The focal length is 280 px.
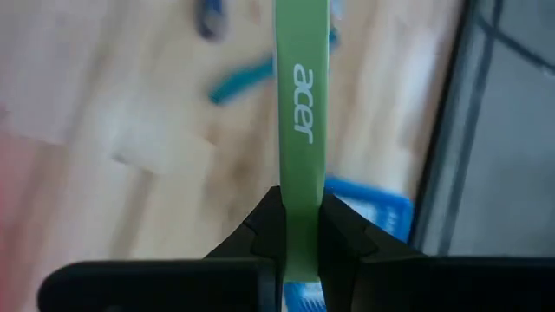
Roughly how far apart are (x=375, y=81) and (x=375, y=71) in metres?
0.012

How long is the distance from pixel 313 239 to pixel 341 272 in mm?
21

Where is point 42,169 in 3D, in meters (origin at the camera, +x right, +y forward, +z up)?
(-0.203, 0.243, -0.014)

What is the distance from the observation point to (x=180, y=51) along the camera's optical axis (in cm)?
28.0

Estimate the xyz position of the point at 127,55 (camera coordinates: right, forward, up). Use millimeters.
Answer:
(-139, 264, 93)

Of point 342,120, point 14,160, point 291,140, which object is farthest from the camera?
point 342,120

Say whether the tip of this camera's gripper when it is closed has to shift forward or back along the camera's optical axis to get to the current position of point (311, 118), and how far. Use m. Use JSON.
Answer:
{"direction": "back", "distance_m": 0.029}

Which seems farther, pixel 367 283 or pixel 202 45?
pixel 202 45

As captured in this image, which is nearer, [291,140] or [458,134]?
[291,140]

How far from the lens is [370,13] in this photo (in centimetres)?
35.0

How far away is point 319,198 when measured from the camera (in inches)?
3.38

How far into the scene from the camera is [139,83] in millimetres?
268

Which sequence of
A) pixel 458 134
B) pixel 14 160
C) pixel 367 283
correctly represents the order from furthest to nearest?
pixel 458 134 > pixel 14 160 > pixel 367 283

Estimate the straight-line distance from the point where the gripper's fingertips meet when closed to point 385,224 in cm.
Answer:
23.8

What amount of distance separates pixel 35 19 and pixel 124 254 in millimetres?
221

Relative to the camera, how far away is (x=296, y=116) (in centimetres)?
7.9

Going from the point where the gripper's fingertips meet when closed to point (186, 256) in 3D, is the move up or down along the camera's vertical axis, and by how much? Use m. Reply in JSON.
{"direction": "down", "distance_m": 0.084}

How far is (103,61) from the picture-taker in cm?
25.8

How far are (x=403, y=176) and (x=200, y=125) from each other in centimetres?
26.1

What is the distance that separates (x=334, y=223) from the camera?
0.243 feet

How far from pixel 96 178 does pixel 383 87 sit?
13.13 inches

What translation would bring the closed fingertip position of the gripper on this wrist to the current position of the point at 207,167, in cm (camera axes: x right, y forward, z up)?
(-8.0, 17.9, 0.4)

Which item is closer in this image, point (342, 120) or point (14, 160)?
point (14, 160)

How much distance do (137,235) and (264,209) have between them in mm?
231

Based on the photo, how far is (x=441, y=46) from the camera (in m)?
0.387

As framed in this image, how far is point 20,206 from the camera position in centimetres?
23.8

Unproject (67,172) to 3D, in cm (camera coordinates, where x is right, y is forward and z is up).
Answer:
(-18.5, 24.9, -1.7)
